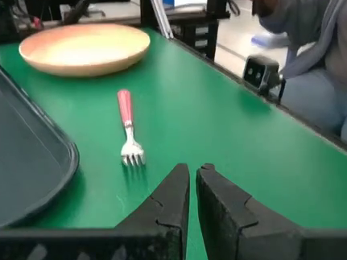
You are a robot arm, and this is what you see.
<question>Tell me the distance between the camera and the surface at (319,174).</question>
<answer>From where the picture was taken, the surface at (319,174) is about 27.4cm away.</answer>
<question>More than 2cm between the camera and the surface at (124,231)? Reply YES or NO.</question>
<answer>YES</answer>
<question>Please compute the straight-line distance between the surface at (124,231) and the surface at (8,155).</question>
<answer>distance from the surface at (124,231) to the surface at (8,155) is roughly 28.9cm</answer>
<question>Given the surface at (43,109) and the surface at (273,73), return the one farther from the camera.</question>
<answer>Of the surface at (43,109) and the surface at (273,73), the camera is farther from the surface at (273,73).</answer>
<question>How much distance separates the camera from the surface at (161,51)?</question>
<answer>The estimated depth of the surface at (161,51) from the camera is 51.6cm.</answer>
<question>Which one's nearer, the surface at (8,155) or the surface at (127,43)?</question>
<answer>From the camera's viewpoint, the closer of the surface at (8,155) and the surface at (127,43) is the surface at (8,155).</answer>
